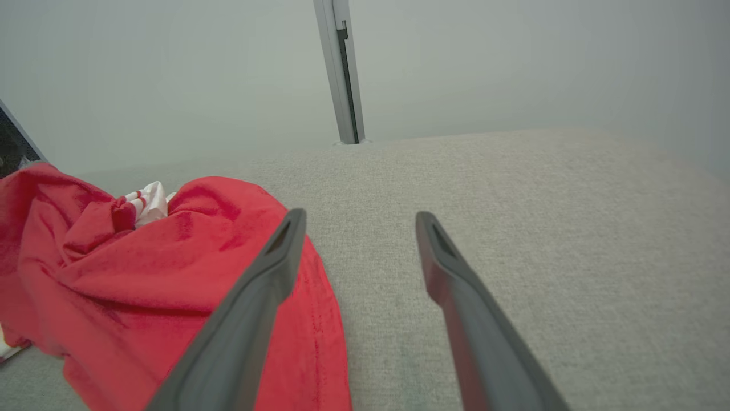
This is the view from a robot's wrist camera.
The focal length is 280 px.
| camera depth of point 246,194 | 25.6 centimetres |
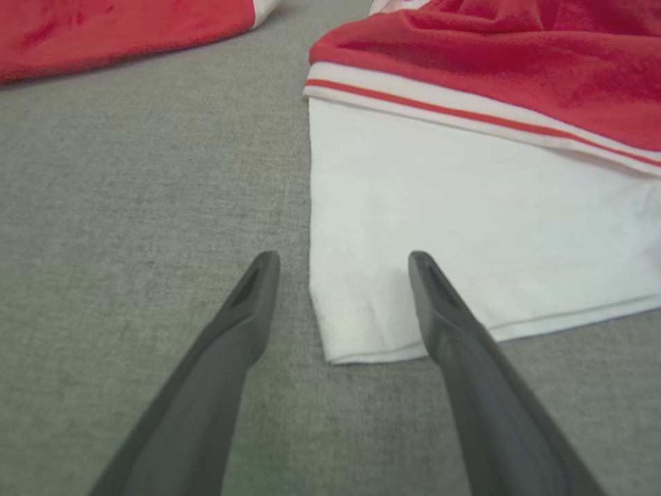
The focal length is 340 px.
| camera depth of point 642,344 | 9.7 centimetres |
